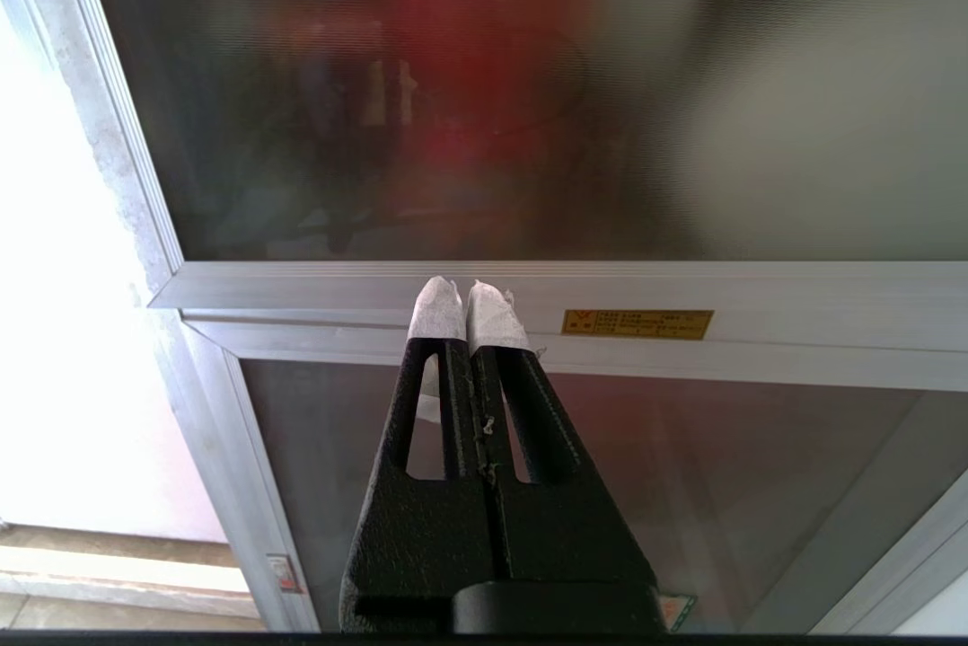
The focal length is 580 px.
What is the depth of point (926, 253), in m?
0.32
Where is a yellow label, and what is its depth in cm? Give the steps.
Position in the image: (640, 323)
Endpoints: (563, 322), (708, 325)
Span in pixels = sqrt((708 - 563)**2 + (325 - 322)**2) = 145 px
Real span ~ 8.7 cm
Depth = focal length * real span / span in pixels = 580 * 8.7 / 145 = 34.8 cm
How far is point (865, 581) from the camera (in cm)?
52.9
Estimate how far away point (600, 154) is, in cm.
31.3
